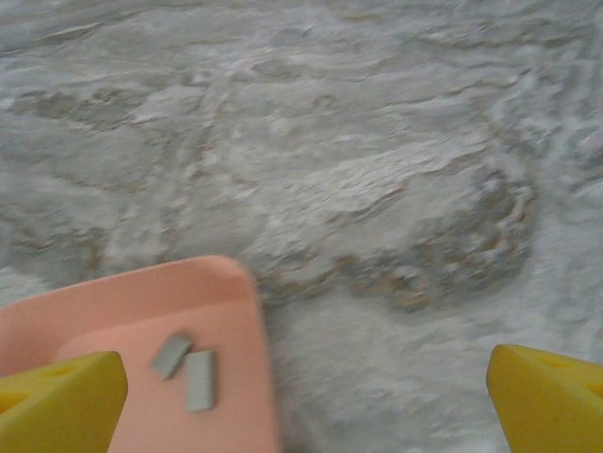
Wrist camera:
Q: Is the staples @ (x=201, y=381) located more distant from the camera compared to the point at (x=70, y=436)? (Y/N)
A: Y
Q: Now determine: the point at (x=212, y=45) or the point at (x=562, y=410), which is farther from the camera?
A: The point at (x=212, y=45) is more distant.
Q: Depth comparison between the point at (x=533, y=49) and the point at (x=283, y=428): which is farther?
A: I'd go with the point at (x=533, y=49).
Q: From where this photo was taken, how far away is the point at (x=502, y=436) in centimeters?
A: The camera is 15.3 cm from the point at (x=502, y=436).
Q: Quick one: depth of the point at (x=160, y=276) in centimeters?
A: 16.7 cm.
